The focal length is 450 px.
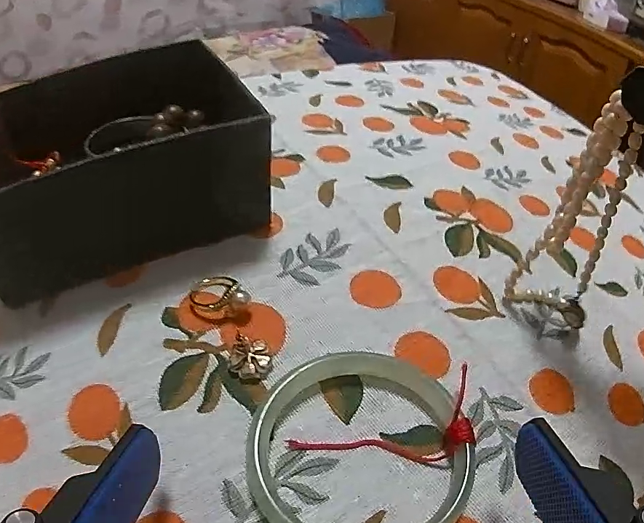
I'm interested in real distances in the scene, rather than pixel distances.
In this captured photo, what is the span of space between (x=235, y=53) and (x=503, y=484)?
1288 millimetres

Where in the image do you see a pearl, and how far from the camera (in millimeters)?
[220, 300], 169 millimeters

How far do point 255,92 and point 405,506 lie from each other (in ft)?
0.95

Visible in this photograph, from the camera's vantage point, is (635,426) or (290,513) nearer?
(290,513)

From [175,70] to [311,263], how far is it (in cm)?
15.5

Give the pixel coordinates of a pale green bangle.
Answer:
(362,463)

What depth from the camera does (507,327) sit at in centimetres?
17.2

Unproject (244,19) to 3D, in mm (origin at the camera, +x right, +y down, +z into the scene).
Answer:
(-374, -1157, 1888)

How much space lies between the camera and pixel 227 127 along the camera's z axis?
15.9cm

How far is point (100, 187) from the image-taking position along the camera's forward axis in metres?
0.15

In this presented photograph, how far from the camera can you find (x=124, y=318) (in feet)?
0.53

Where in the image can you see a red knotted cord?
(460, 431)

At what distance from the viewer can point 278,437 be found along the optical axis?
0.13 m

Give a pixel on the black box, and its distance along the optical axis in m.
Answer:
(121, 185), 0.153 m

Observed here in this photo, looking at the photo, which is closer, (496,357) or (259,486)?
(259,486)

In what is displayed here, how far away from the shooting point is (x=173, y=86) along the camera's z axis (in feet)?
0.82

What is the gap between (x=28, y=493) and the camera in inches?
4.28

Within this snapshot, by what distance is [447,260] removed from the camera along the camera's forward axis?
198 mm

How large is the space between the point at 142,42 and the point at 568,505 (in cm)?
215.5

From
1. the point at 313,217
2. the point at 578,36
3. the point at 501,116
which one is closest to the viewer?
the point at 313,217

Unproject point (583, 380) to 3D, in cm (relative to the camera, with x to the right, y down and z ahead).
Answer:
(10.6, 4.6, 15.4)
